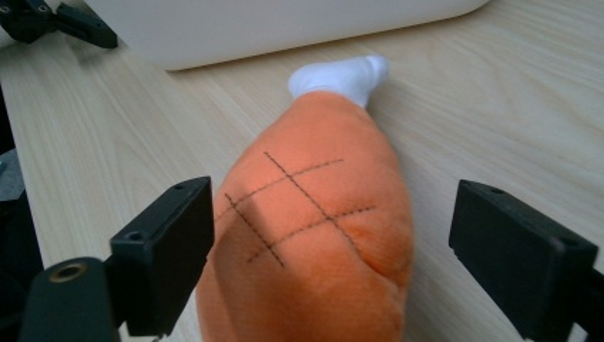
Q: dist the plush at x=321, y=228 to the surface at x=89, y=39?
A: About 280 millimeters.
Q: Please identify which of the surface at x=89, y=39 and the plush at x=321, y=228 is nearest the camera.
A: The plush at x=321, y=228.
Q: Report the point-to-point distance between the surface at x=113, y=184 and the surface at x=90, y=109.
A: About 85 millimeters.
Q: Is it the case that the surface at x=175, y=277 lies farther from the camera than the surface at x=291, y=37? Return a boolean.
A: False
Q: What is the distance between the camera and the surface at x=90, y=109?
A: About 239 millimeters.
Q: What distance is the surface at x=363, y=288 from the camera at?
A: About 89 millimeters.
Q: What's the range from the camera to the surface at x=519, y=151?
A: About 137 millimeters.
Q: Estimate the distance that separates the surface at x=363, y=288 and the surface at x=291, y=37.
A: About 151 millimeters.
